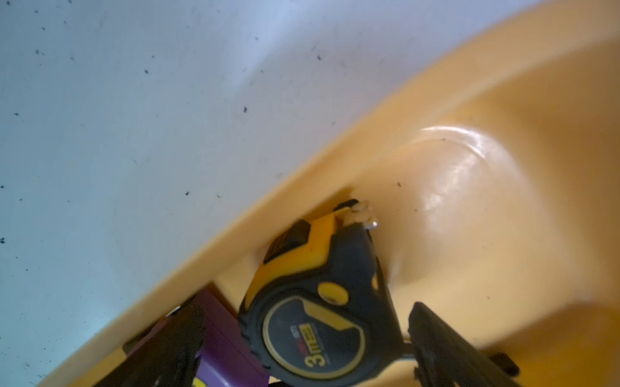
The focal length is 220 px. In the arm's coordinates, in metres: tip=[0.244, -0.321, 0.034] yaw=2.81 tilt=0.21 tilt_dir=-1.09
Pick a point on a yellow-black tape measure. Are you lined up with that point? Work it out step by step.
Yellow-black tape measure: at (312, 334)
Where the gripper would land: (306, 313)
Error right in the picture ≈ 0.004 m
Error up in the picture ≈ 0.004 m
Picture right, in the arm's axes = (cos(yaw), sin(yaw)) = (cos(2.81), sin(2.81)) = (-0.946, 0.326)
Picture up, in the arm's axes = (-sin(yaw), cos(yaw)) = (-0.326, -0.946)
Move = error right × picture right + error up × picture up = 0.004 × (-0.946, 0.326) + 0.004 × (-0.326, -0.946) = (-0.005, -0.002) m
Goal = tip + move = (0.244, -0.321) + (-0.005, -0.002) = (0.239, -0.323) m
Length of the move = √((-0.005)² + (-0.002)²) = 0.005 m
Lined up (within 0.02 m)? 0.005 < 0.02, so yes
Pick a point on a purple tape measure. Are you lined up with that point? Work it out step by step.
Purple tape measure: at (228, 334)
Where the gripper would land: (306, 313)
Error right in the picture ≈ -0.044 m
Error up in the picture ≈ -0.029 m
Picture right, in the arm's axes = (cos(yaw), sin(yaw)) = (cos(2.81), sin(2.81)) = (-0.946, 0.326)
Picture up, in the arm's axes = (-sin(yaw), cos(yaw)) = (-0.326, -0.946)
Move = error right × picture right + error up × picture up = -0.044 × (-0.946, 0.326) + (-0.029) × (-0.326, -0.946) = (0.051, 0.013) m
Goal = tip + move = (0.244, -0.321) + (0.051, 0.013) = (0.295, -0.308) m
Length of the move = √(0.051² + 0.013²) = 0.053 m
Lined up (within 0.02 m)? 0.053 ≥ 0.02, so no
